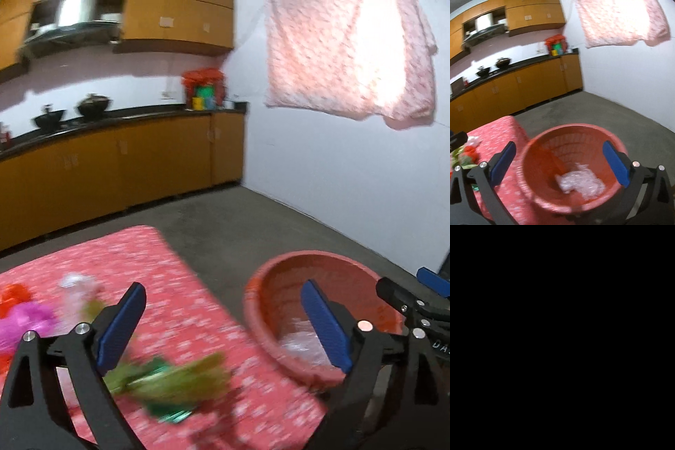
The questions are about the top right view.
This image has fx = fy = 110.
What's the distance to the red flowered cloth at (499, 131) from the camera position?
38.7 centimetres

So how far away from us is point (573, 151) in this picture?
38.0 centimetres

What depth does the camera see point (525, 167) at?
24.1 centimetres

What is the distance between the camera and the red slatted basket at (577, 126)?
33.4 centimetres

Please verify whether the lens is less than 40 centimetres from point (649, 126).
nope

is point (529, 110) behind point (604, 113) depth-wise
yep

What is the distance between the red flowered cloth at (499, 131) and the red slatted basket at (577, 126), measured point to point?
31.7 centimetres

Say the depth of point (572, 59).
170.5 centimetres

